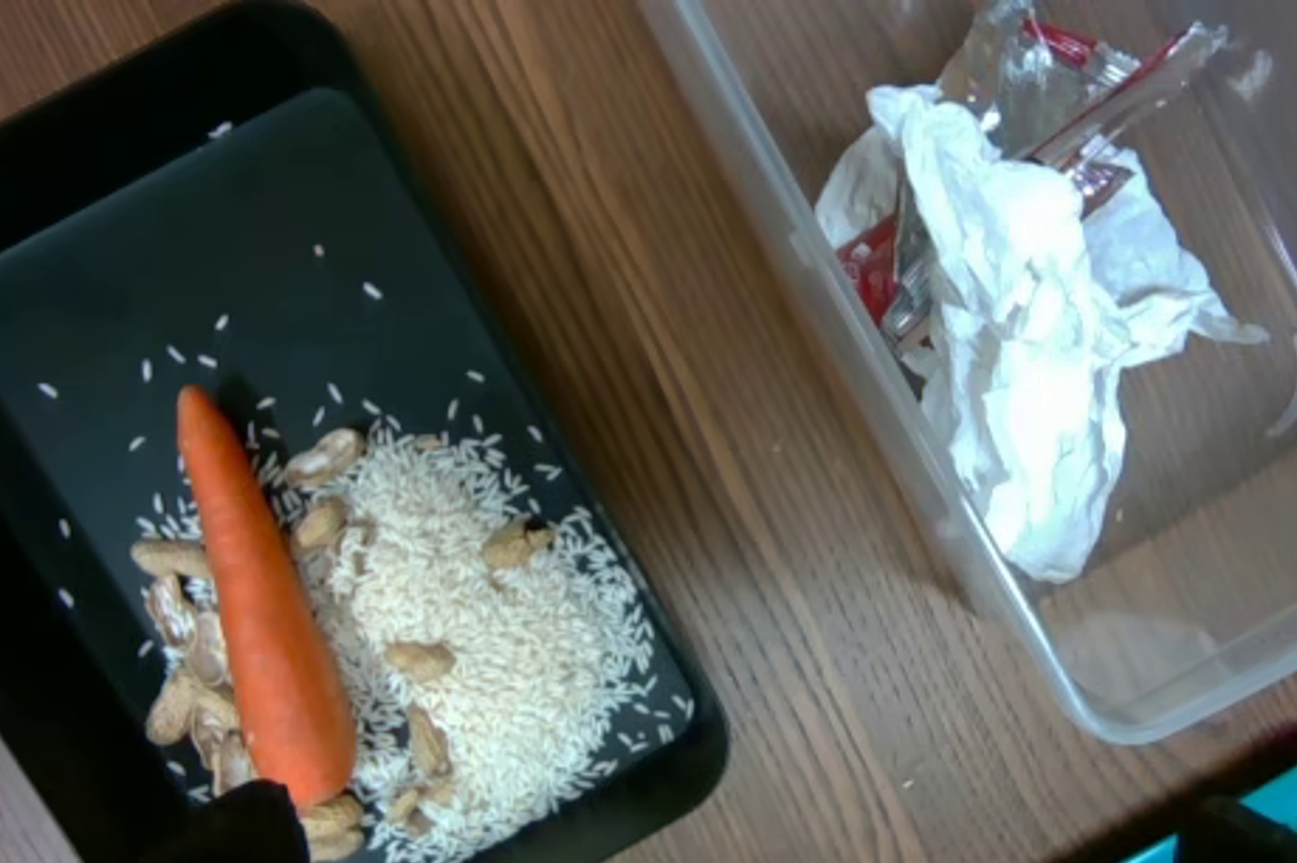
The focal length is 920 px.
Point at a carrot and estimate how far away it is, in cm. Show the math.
Position in the image: (297, 720)
Opposite edges: (204, 393), (321, 803)
Span in the image = √((321 − 204)² + (803 − 393)²) = 426 px
True span ≈ 13.4 cm
Depth = focal length × true span / span in the image = 920 × 13.4 / 426 = 28.9 cm
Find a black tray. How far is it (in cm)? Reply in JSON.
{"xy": [114, 224], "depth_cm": 29.2}
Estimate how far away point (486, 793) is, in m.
0.308
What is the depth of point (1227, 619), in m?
0.332
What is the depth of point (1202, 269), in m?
0.311
